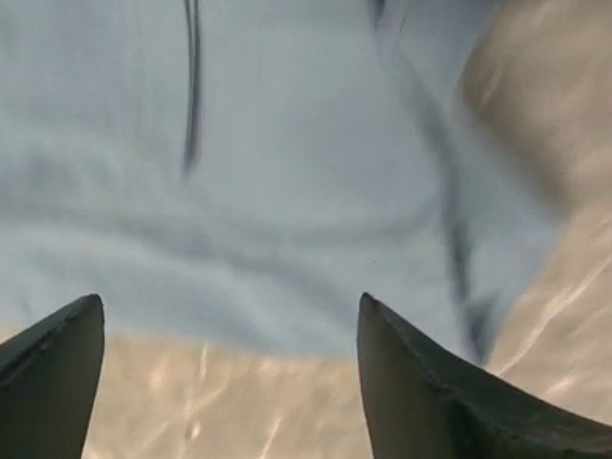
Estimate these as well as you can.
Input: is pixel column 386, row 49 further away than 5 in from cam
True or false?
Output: True
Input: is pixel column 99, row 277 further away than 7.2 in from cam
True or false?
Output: True
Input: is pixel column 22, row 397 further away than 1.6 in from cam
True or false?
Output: True
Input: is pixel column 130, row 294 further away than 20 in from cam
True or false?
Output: False
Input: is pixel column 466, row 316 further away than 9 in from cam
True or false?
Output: True
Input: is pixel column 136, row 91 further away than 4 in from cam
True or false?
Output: True
